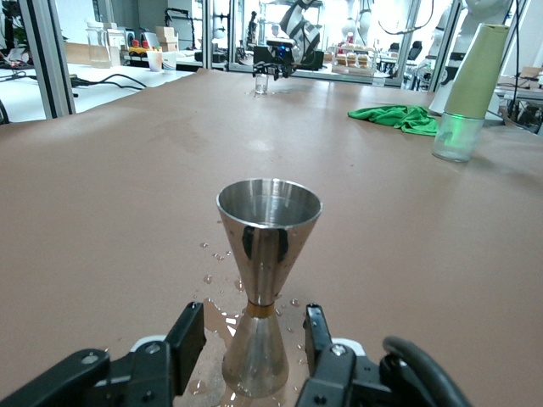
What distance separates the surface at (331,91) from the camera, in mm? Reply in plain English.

The surface at (331,91) appears at a camera distance of 1394 millimetres.

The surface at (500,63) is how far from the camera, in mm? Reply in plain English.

The range from the camera to the surface at (500,63) is 555 millimetres.

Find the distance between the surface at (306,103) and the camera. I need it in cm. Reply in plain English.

The surface at (306,103) has a depth from the camera of 105.0 centimetres.

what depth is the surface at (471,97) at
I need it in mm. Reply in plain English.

In this image, the depth of the surface at (471,97) is roughly 577 millimetres.

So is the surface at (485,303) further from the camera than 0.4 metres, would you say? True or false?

False.

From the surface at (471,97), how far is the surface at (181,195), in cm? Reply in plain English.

A straight line from the surface at (471,97) to the surface at (181,195) would be 52.5 centimetres long.

